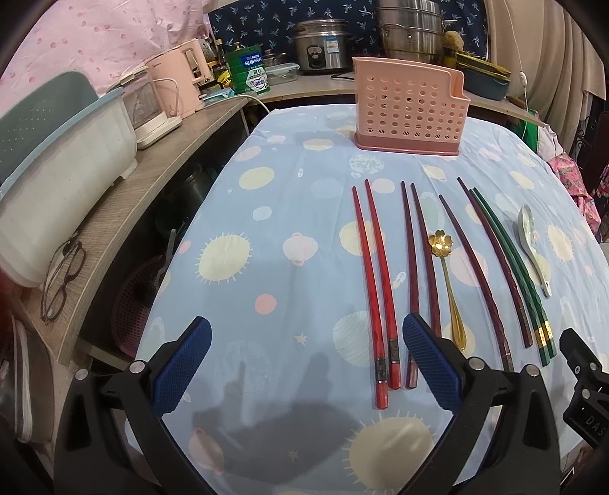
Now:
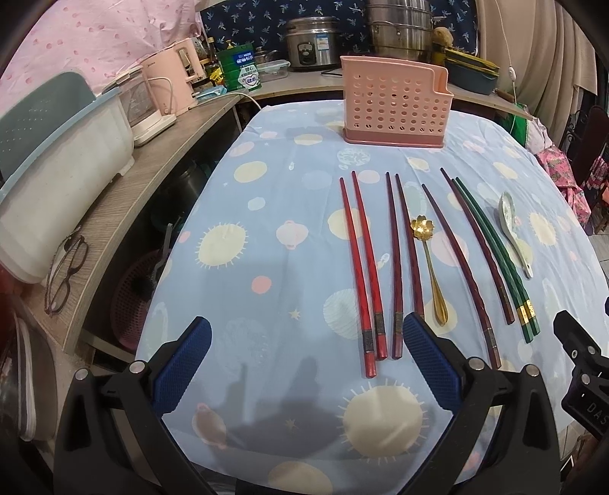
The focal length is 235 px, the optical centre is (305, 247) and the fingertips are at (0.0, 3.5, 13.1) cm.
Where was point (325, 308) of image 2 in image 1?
[335, 332]
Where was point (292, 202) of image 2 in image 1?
[300, 212]
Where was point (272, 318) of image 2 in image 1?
[276, 341]
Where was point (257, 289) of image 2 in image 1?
[261, 309]
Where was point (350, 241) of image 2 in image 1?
[363, 257]
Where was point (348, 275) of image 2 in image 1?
[361, 295]
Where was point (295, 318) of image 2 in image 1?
[301, 343]
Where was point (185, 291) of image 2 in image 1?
[184, 306]
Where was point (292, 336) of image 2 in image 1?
[297, 362]
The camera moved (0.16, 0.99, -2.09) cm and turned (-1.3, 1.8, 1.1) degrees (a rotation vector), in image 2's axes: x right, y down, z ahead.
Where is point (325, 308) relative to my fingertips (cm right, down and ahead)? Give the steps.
Same point in image 1: (335, 332)
Lens distortion: too large to triangulate
Depth by eye ≈ 19.9 cm
Right of the camera ≈ 1.8 cm
Down from the camera ≈ 5.3 cm
From the fingertips = (right, down, depth) − fingertips = (1.8, 5.3, 19.9) − (0.0, 3.5, 13.1) = (1.8, 1.8, 6.8) cm
Is that point where the fingertips would close? no
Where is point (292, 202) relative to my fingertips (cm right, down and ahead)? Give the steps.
Same point in image 1: (300, 212)
Lens distortion: small
Corrected for the turn = (300, 212) rotated by (1.3, -1.8, -1.1) degrees = (292, 207)
Parallax in y = 207 − 202 = 5 px, too small to triangulate
Depth by eye ≈ 28.5 cm
Right of the camera = (x − centre x) × depth / focal length = (292 − 305) × 28.5 / 235 = -1.6 cm
Down from the camera = (y − centre y) × depth / focal length = (202 − 247) × 28.5 / 235 = -5.5 cm
From the fingertips = (right, down, depth) − fingertips = (-1.6, -5.5, 28.5) − (0.0, 3.5, 13.1) = (-1.6, -9.0, 15.4) cm
Is that point where the fingertips would close? no
